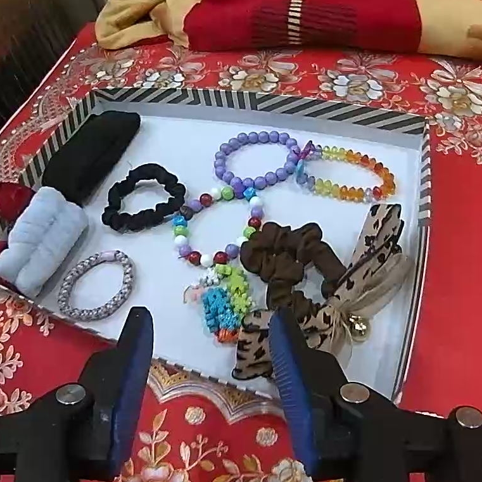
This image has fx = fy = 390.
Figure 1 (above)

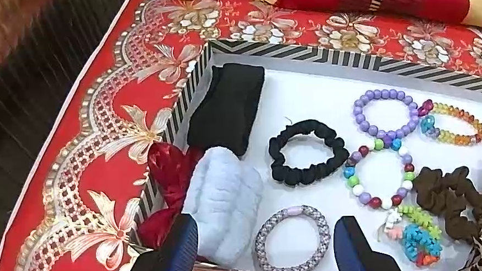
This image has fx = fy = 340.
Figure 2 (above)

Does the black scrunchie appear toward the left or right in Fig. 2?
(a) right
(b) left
a
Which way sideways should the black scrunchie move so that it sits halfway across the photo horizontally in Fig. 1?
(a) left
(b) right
b
